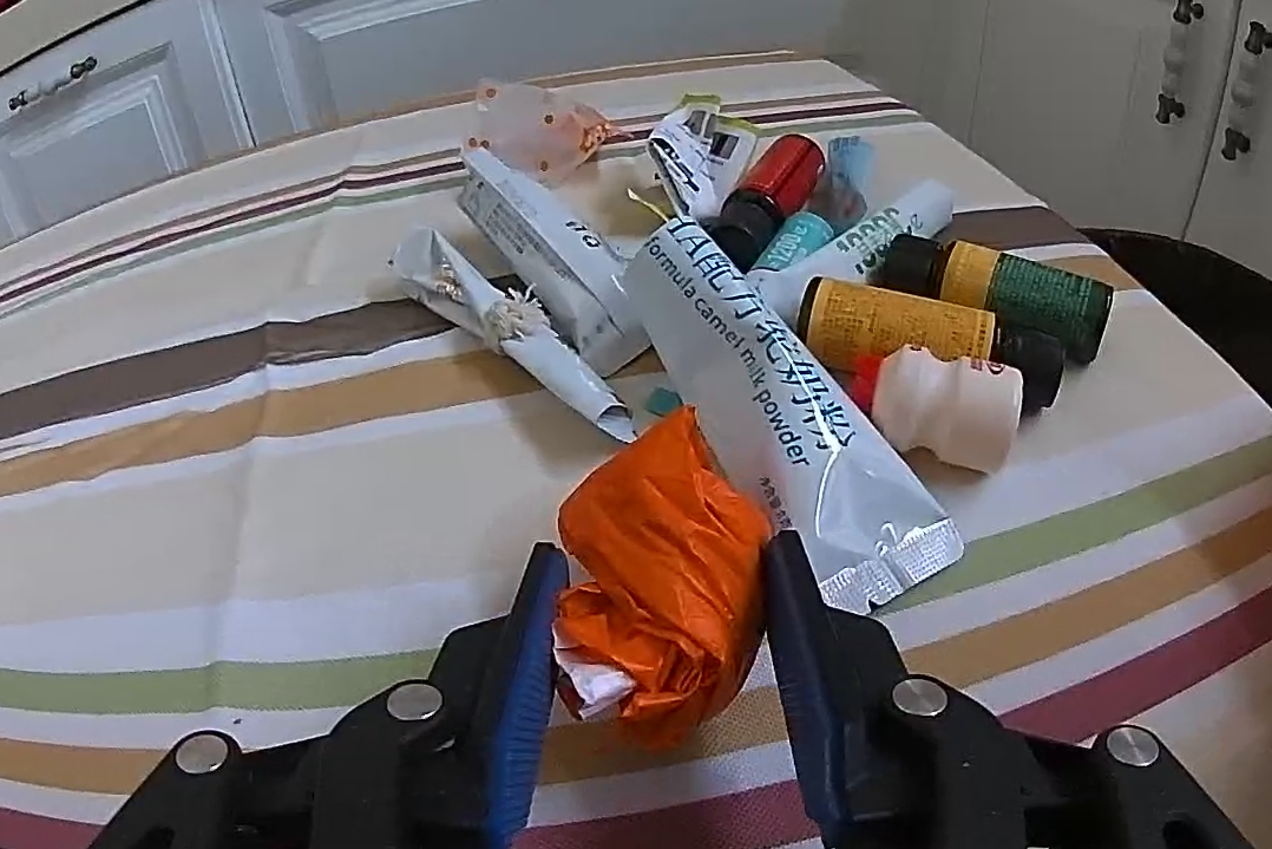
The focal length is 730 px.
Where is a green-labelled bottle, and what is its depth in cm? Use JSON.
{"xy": [1030, 286], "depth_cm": 18.3}
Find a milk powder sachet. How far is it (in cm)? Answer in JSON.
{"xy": [769, 391], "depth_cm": 15.4}
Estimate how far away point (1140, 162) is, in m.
0.54
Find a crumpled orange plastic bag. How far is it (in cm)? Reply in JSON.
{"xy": [664, 535], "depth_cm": 10.8}
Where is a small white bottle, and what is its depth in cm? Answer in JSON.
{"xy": [946, 403], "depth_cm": 15.1}
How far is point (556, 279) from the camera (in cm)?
20.8
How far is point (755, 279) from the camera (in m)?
0.21
